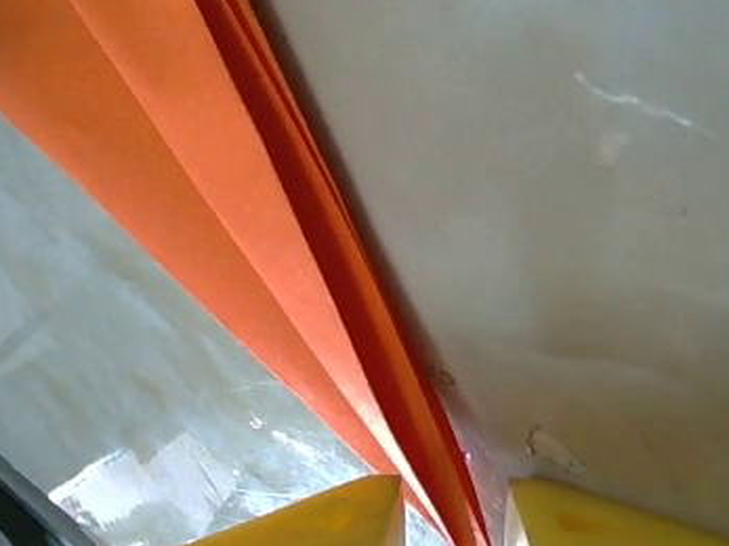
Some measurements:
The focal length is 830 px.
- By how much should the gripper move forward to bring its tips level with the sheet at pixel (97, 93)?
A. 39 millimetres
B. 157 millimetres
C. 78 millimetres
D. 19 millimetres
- A
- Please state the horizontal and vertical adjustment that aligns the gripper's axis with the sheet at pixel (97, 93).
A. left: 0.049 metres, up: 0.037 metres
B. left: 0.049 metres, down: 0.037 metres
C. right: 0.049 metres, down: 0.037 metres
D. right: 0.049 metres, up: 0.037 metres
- A
